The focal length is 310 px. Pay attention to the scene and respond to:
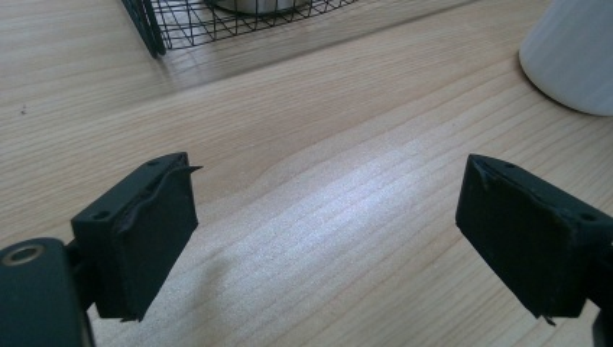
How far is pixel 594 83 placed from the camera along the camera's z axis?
0.584 ft

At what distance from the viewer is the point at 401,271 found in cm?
13.0

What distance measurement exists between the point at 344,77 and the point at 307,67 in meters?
0.023

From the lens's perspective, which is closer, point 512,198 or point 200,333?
point 512,198

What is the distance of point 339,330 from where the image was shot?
11.5cm

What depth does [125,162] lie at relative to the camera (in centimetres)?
14.2

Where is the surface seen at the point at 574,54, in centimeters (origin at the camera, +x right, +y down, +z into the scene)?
(15.4, -6.8, 17.7)

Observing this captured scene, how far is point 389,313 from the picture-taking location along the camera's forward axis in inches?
4.75

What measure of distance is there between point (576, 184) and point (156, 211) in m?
0.201

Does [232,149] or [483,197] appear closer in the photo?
[483,197]

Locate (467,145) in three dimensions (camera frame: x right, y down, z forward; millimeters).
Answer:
(89, -15, 171)

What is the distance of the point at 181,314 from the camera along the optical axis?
0.368 ft

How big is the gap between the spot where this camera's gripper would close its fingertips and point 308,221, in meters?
0.030

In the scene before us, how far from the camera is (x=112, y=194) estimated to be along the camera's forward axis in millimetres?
69

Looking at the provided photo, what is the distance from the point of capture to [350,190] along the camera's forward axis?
14.8 cm

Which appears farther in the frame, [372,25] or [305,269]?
[372,25]

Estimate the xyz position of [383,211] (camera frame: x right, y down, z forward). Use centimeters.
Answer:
(3.6, 1.8, 14.3)

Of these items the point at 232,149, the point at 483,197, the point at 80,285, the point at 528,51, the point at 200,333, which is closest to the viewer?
the point at 80,285

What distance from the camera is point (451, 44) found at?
219 millimetres

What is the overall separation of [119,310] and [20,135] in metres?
0.128

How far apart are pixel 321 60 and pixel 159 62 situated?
95 millimetres

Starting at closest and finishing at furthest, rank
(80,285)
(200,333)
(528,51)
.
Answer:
(80,285) → (200,333) → (528,51)

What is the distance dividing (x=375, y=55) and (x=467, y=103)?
6.4cm

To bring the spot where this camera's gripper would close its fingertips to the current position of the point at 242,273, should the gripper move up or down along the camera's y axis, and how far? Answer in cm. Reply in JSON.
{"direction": "down", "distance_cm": 3.3}

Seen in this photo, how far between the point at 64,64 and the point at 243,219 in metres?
0.135

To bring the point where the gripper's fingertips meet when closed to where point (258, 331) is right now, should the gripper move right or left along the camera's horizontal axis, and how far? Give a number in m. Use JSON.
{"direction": "left", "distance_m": 0.028}

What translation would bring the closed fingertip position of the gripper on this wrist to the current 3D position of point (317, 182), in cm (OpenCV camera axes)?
(-0.5, -0.2, 3.5)
